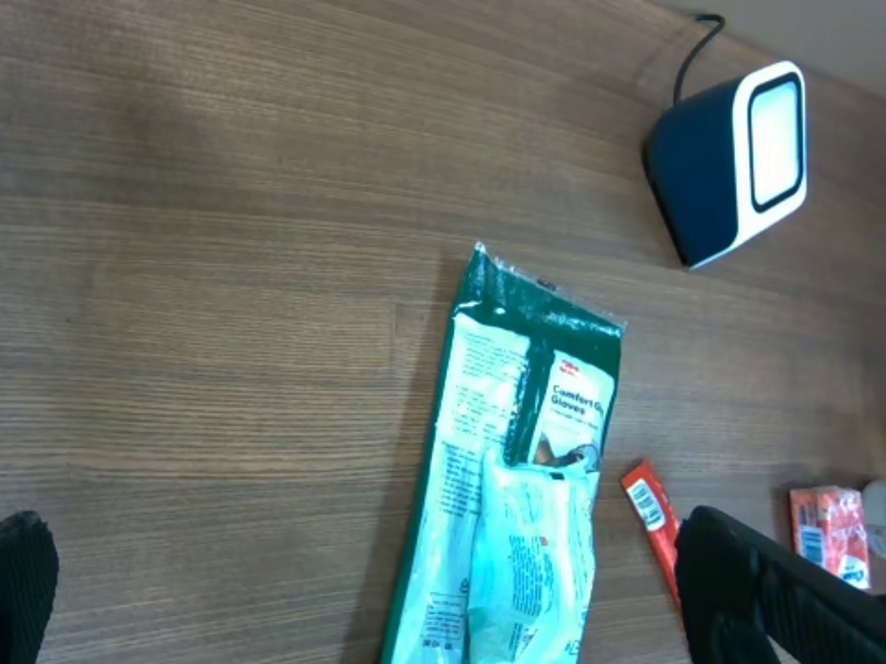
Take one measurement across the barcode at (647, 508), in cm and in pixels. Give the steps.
Actual size ≈ 3.5 cm
Endpoints: (635, 483), (657, 528)
Size in the image = √((657 - 635)² + (528 - 483)²) = 50 px
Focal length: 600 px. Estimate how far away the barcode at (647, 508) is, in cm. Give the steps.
Distance from the camera = focal length · actual size / size in the image = 600 · 3.5 / 50 = 42.0 cm
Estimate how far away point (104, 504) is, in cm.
27.5
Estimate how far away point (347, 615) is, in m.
0.31
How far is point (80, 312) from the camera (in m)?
0.28
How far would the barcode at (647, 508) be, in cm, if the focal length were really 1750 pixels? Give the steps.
Distance from the camera = focal length · actual size / size in the image = 1750 · 3.5 / 50 = 122.5 cm
